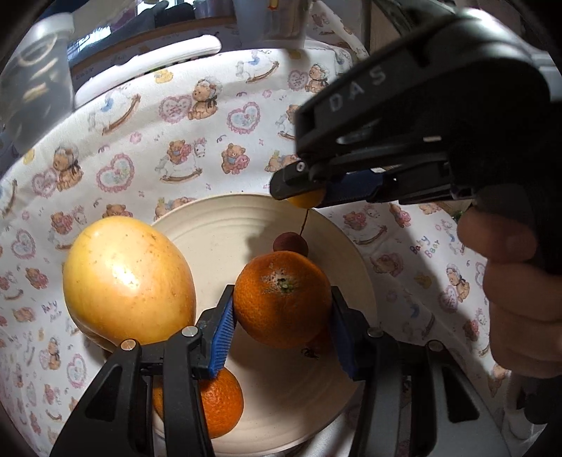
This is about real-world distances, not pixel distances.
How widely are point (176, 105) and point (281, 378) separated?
0.216 meters

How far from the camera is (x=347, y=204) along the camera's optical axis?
0.737 ft

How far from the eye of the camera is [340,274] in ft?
0.493

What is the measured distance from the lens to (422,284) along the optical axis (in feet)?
0.525

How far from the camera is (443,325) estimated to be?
12.7cm

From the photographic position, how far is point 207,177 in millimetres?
205

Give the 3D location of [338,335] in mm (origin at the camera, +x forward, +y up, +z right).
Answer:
(88, -45, 26)

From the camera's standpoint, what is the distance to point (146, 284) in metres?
0.080

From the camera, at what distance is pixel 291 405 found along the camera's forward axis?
0.329ft

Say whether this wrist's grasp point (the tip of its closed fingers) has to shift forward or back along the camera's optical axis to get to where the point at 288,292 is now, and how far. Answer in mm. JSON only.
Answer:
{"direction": "back", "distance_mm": 39}

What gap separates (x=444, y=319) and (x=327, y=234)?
13.2cm

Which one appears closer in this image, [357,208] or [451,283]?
[451,283]

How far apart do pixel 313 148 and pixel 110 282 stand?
9.7 centimetres

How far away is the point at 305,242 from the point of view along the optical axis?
0.522 ft

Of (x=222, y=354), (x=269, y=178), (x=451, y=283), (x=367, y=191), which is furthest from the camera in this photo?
(x=269, y=178)

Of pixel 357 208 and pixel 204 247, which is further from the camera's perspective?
pixel 357 208

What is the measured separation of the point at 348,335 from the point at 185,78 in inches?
7.95

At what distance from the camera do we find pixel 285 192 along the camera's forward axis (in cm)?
12.3

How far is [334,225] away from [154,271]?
0.412 ft

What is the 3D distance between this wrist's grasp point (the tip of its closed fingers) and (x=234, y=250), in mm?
66

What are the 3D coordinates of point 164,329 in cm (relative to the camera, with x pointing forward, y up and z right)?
(8.1, -4.3, -5.3)

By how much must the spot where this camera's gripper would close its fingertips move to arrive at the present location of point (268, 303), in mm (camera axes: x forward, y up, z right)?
(-40, 5, -5)

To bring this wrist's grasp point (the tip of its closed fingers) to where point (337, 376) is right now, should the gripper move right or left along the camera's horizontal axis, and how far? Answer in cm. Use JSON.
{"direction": "right", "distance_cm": 3.4}

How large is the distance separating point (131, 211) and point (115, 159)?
0.179 feet

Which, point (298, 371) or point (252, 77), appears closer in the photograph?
point (298, 371)

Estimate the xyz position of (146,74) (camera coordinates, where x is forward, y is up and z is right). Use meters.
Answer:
(0.111, 0.128, -0.106)

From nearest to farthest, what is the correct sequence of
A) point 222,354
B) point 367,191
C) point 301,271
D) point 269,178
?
point 222,354
point 301,271
point 367,191
point 269,178
